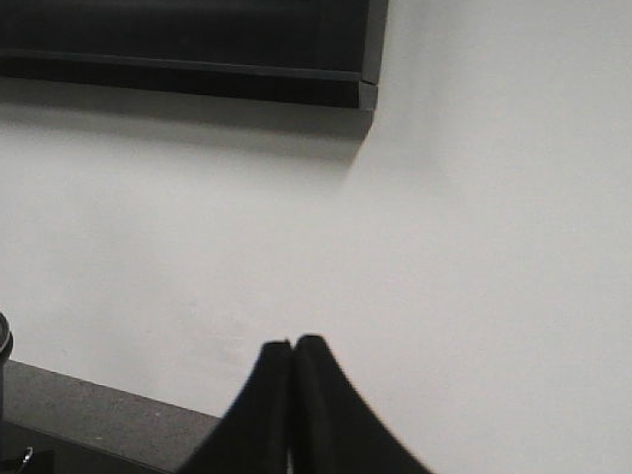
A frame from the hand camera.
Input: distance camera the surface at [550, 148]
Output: Close to 441 millimeters.
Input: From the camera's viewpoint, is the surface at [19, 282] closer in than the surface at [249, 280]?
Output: No.
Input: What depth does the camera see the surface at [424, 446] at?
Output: Depth: 517 millimeters.
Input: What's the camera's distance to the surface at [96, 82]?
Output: Approximately 493 millimeters.
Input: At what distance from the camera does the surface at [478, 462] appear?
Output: The depth is 503 millimeters.
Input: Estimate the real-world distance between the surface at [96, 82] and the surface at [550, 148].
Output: 368 millimeters
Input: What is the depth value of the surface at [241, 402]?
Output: Roughly 87 millimeters from the viewpoint.
